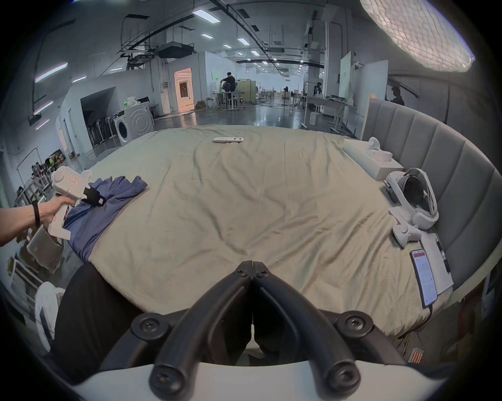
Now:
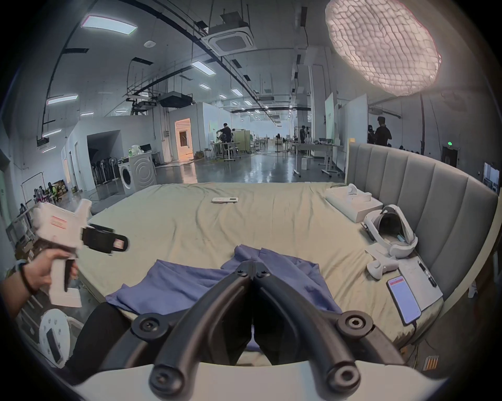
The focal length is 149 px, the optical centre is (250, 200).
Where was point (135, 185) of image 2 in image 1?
[131, 137]
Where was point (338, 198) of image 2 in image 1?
[358, 150]
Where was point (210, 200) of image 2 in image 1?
[211, 140]
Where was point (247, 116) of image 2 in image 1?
[253, 67]
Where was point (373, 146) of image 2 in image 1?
[397, 105]
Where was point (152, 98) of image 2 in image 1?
[149, 51]
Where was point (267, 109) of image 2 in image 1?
[275, 61]
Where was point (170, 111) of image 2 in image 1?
[169, 62]
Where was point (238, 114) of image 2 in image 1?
[244, 64]
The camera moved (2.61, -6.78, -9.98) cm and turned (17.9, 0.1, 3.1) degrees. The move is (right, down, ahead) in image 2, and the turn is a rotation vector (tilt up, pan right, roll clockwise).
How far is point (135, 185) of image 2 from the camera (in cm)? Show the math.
Same point in image 1: (131, 137)
Lens distortion: too large to triangulate
Estimated depth ≈ 225.3 cm
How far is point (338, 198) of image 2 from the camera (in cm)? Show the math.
Same point in image 1: (358, 150)
Lens distortion: too large to triangulate
Estimated depth ≈ 70.3 cm
